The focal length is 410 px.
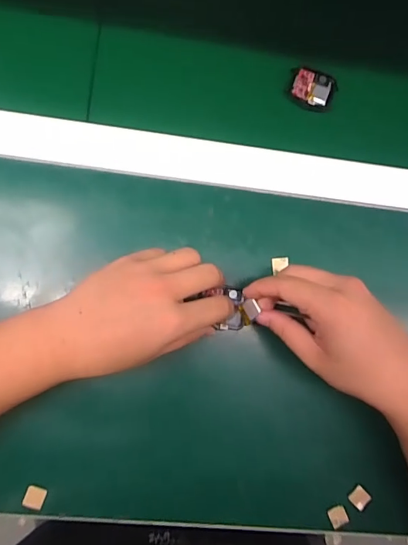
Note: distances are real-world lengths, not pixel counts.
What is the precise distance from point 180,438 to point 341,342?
0.564 feet

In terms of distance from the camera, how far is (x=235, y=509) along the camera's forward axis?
35.3 centimetres

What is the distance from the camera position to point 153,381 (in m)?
0.366

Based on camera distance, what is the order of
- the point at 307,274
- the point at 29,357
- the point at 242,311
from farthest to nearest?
the point at 242,311 > the point at 307,274 > the point at 29,357

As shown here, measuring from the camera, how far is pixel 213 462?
35.6 centimetres

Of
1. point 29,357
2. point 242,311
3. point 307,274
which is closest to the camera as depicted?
point 29,357

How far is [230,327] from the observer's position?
359mm

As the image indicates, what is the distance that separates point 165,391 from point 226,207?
6.96 inches

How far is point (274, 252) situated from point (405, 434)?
18.0 cm

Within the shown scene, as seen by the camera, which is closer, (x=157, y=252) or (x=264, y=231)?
(x=157, y=252)

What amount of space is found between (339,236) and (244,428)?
0.648ft

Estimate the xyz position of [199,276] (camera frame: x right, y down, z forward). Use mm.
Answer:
(-3, 3, 304)

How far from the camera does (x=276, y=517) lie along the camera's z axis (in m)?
0.357

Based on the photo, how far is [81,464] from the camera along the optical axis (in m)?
0.353

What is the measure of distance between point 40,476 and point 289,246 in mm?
295

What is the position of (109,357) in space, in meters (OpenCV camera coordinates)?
(-0.066, 0.060, 0.285)

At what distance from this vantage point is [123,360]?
28.5 cm

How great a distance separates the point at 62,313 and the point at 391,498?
326 mm

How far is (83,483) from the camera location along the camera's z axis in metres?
0.350

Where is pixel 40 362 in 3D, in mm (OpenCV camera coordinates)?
(-113, 62, 283)

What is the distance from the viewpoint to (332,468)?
37.0 centimetres

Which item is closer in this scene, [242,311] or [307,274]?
[307,274]
